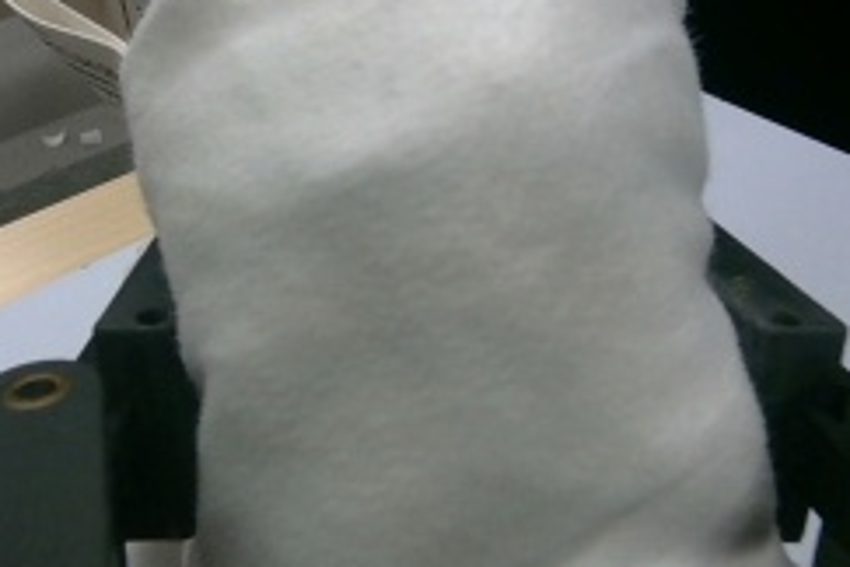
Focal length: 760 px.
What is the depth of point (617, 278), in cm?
6.0
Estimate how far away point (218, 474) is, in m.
0.067
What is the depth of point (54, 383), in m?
0.072
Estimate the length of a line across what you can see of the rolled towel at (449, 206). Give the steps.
Actual span ≈ 4.9 cm
Edge pixels: (153, 217), (701, 198)
Span in pixels = sqrt((701 - 153)^2 + (217 - 198)^2) = 548 px
